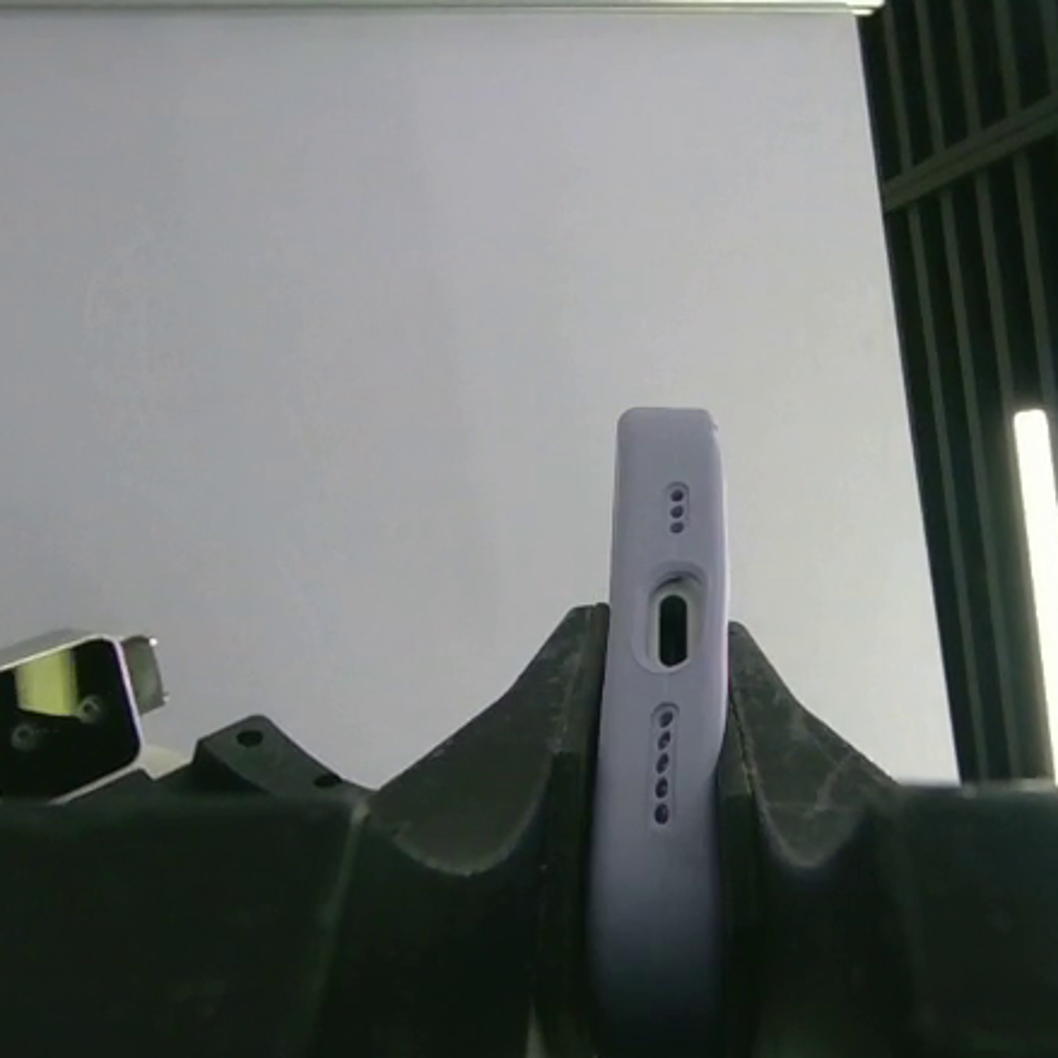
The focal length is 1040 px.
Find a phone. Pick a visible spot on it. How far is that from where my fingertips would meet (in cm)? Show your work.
Where the fingertips would meet: pixel (647, 633), depth ≈ 14.9 cm
Phone: pixel (651, 892), depth ≈ 8.5 cm
Forward = object depth − fingertip depth = 8.5 − 14.9 = -6.4 cm
Right of the fingertips ≈ 0.2 cm
Down from the fingertips ≈ 1.4 cm
Straight-line distance = √(forward² + right² + down²) = √((-6.4)² + 0.2² + 1.4²) = 6.6 cm
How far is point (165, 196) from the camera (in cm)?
77.4
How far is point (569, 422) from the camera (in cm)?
88.5
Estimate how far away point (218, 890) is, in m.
0.032
